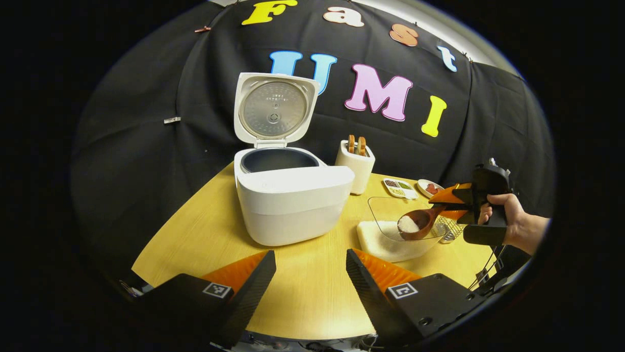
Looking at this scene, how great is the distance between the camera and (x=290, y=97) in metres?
0.419

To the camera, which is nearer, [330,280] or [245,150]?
[330,280]

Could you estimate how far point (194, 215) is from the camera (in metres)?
0.357

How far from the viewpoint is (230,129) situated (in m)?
0.736

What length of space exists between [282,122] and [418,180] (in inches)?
29.28

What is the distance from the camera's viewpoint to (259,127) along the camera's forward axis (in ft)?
1.475

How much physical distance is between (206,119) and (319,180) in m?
0.775

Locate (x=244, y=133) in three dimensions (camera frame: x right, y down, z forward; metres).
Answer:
(-0.196, -0.142, 0.432)

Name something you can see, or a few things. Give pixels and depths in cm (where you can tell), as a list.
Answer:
- glass rice container (389,236)
- white toaster (356,165): 52.5 cm
- wooden table (201,226): 32.7 cm
- white rice cooker (292,196): 25.2 cm
- wooden spoon (416,224)

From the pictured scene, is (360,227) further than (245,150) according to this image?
No

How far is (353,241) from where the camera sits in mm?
379

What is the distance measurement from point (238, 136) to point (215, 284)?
1.464 ft

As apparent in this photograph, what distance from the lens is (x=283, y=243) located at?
315 mm

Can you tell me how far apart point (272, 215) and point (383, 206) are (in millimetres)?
307

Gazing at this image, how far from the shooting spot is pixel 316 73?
63.7cm

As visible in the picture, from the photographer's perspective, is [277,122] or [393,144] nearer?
[277,122]

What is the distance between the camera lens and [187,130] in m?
0.662

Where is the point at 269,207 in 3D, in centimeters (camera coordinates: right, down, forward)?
(-6.8, 5.7, 24.8)
